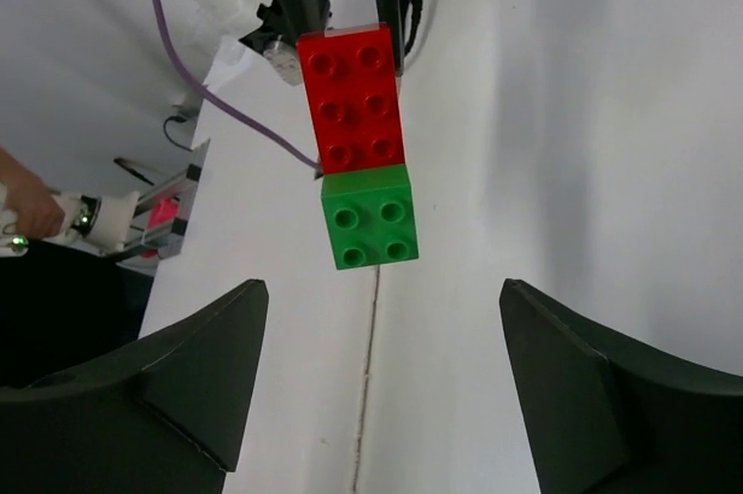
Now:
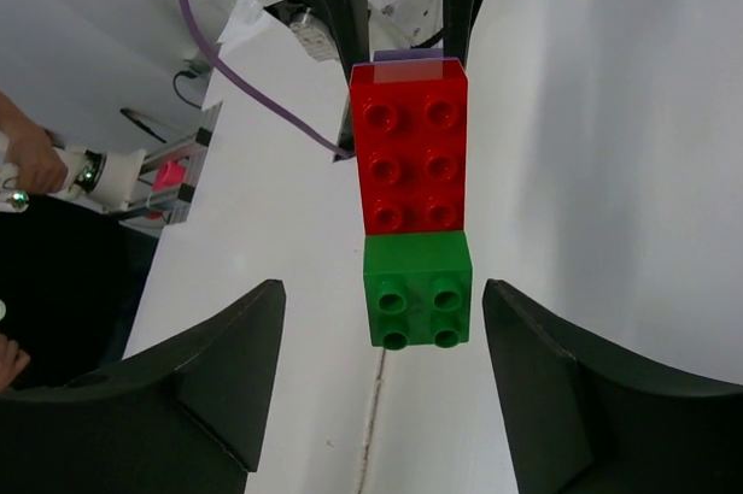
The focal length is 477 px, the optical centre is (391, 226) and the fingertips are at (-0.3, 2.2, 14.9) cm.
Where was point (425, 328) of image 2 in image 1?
[377, 243]
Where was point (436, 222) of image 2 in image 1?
[379, 155]
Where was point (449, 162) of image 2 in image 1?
[383, 99]
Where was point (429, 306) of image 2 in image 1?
[378, 220]
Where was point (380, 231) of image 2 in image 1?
[335, 169]
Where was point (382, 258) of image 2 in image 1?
[337, 189]
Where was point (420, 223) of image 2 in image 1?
[366, 158]
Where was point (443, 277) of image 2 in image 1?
[387, 194]
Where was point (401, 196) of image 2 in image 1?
[347, 134]
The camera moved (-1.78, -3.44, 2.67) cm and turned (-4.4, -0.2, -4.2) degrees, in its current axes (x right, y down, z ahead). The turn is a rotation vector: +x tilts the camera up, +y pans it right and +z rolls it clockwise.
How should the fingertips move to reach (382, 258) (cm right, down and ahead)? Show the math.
Same point in image 1: (337, 189)
Lens distortion: small
Without the rotation = (337, 189) rotated by (4.4, 0.2, 4.2) degrees = (342, 148)
Disparity in y = 148 − 258 = -110 px
Pixels from centre = 148 − 226 = -78 px
Depth = (focal length × move down − pixels from centre × move ahead) ÷ disparity = (477 × (-3.44) − (-78) × 2.67) ÷ (-110) = (-1640.88 − (-208.26)) ÷ (-110) = -1432.62 ÷ (-110) = 13.0 cm
Right of the camera = (x − centre x) × depth ÷ focal length = (382 − 391) × 13.0 ÷ 477 = -0.2 cm
Down from the camera = (y − centre y) × depth ÷ focal length = (258 − 226) × 13.0 ÷ 477 = 0.9 cm
From the fingertips = (right, down, depth) − fingertips = (-0.2, 0.9, 13.0) − (-0.3, 2.2, 14.9) = (0.1, -1.3, -1.9) cm
Between the fingers? no
